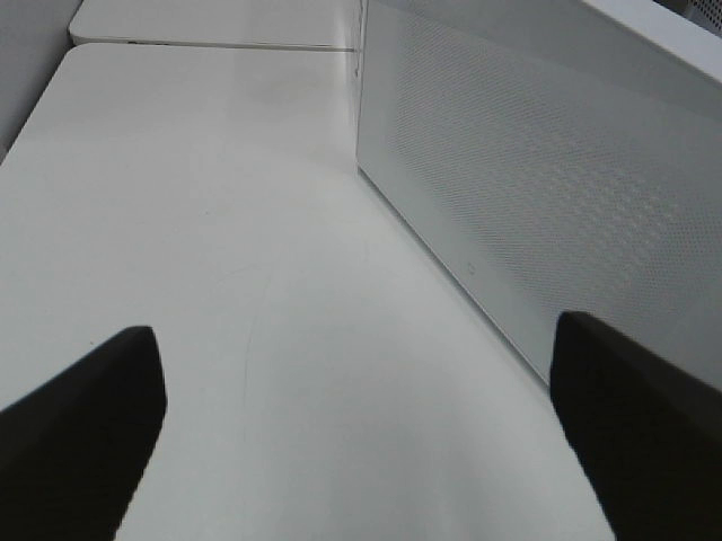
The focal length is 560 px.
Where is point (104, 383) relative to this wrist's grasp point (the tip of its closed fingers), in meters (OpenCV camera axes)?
(-0.044, -0.008, -0.024)

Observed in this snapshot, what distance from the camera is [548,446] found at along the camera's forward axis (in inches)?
14.57

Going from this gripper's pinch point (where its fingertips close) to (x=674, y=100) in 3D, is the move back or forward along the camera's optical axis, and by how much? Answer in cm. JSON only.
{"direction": "forward", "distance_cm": 12.7}

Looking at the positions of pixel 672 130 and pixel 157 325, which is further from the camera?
pixel 157 325

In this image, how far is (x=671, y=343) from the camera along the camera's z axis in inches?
11.58

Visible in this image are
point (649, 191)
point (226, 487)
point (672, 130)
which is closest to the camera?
point (672, 130)

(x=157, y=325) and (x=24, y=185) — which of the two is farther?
(x=24, y=185)

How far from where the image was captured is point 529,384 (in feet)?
1.312

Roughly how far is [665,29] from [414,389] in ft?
0.861

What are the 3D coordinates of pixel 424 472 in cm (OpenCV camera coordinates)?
(4.2, 14.4, 35.5)

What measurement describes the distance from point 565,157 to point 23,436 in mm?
295

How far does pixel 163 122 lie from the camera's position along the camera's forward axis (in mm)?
588

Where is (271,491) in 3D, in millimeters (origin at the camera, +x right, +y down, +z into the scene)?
(-54, 151, 343)

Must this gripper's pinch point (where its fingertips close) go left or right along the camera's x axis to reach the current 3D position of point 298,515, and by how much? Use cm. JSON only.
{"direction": "left", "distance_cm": 3.6}

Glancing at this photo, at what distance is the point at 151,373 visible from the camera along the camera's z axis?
116mm

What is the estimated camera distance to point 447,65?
1.228ft

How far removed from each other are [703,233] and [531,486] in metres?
0.189

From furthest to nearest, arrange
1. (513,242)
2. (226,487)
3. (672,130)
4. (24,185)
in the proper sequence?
(24,185) → (513,242) → (226,487) → (672,130)

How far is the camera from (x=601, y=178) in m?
0.296

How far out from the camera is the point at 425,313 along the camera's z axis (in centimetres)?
43.6

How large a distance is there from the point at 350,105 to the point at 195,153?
179mm

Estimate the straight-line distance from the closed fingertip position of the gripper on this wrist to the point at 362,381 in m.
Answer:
0.282

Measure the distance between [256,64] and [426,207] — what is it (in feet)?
1.086

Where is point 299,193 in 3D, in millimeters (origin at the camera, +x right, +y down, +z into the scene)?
(-56, -50, 524)

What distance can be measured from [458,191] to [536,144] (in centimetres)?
9.2

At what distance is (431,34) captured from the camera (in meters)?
0.377
